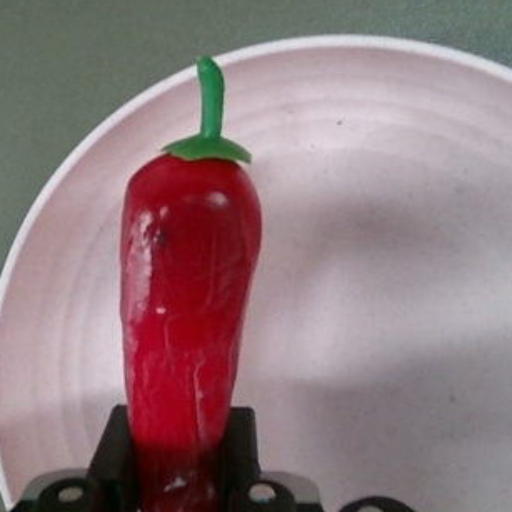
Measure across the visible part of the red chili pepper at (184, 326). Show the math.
Real size: about 2.5 cm
Endpoints: (122, 326), (242, 326)
Size in the image = 242 - 122 = 120 px
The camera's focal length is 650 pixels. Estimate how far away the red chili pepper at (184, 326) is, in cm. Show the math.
Depth = focal length * real size / size in the image = 650 * 2.5 / 120 = 13.5 cm
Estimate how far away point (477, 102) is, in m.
0.15
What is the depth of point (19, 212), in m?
0.21
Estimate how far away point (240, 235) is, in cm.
12.8
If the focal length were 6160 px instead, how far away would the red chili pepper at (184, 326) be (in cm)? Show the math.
Depth = focal length * real size / size in the image = 6160 * 2.5 / 120 = 128.3 cm
